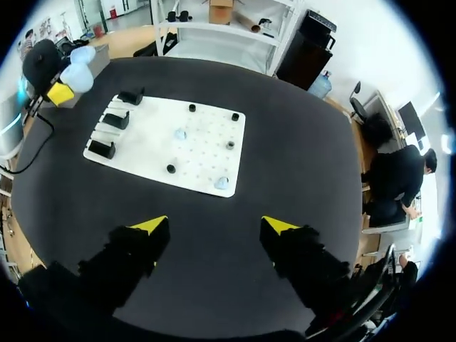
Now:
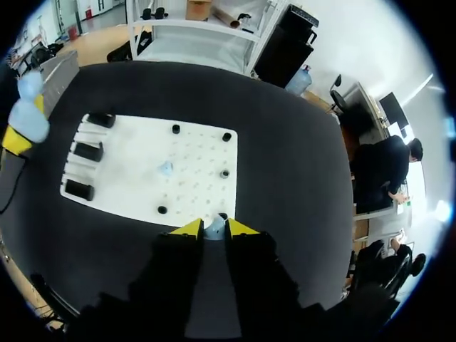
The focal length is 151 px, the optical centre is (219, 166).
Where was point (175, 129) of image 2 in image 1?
[191, 108]
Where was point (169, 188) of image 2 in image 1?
[180, 153]
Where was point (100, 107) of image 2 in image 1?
[128, 90]
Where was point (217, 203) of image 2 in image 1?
[221, 169]
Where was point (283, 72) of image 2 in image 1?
[304, 77]
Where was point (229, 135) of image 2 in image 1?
[237, 115]
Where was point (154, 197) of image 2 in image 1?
[166, 159]
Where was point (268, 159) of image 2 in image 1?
[273, 141]
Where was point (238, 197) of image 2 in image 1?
[241, 169]
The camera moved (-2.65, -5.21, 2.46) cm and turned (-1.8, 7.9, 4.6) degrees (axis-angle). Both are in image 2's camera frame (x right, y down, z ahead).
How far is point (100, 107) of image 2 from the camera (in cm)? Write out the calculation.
In image 1: (128, 90)
Lens distortion: too large to triangulate
Depth by eye: about 21.0 cm
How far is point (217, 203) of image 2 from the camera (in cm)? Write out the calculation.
In image 1: (221, 169)
Lens distortion: small
With the camera's turn undone = (221, 169) rotated by (1.8, -7.9, -4.6) degrees = (200, 165)
Parallax in y = 165 - 203 = -38 px
Pixels from centre = 165 - 166 = -1 px
Depth = (focal length * move down - pixels from centre * move ahead) / parallax = (151 * (-5.21) - (-1) * 2.46) / (-38) = (-786.71 - (-2.46)) / (-38) = -784.25 / (-38) = 20.6 cm
